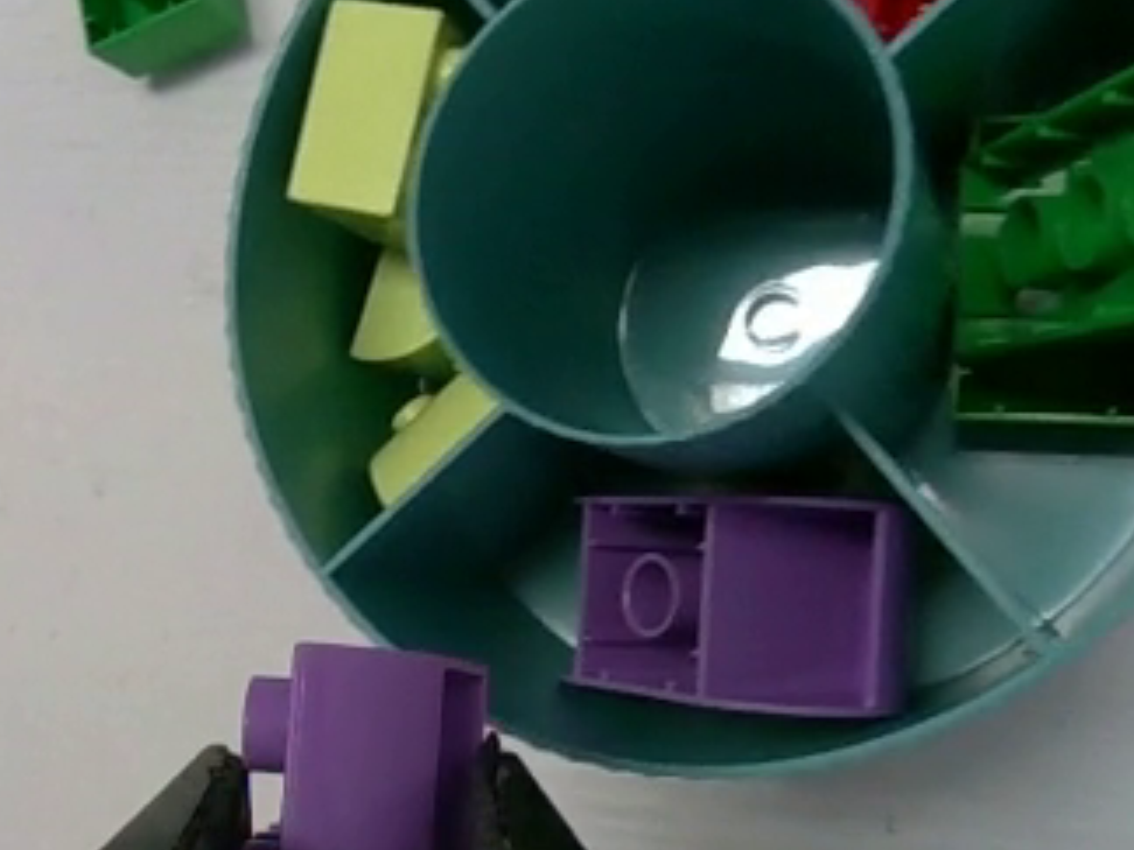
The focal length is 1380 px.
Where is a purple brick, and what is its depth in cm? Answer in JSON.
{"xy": [743, 606], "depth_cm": 20.2}
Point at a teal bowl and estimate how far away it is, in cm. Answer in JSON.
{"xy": [603, 197], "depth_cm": 23.0}
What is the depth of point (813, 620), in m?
0.20
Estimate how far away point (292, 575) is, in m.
0.32
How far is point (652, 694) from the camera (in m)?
0.22
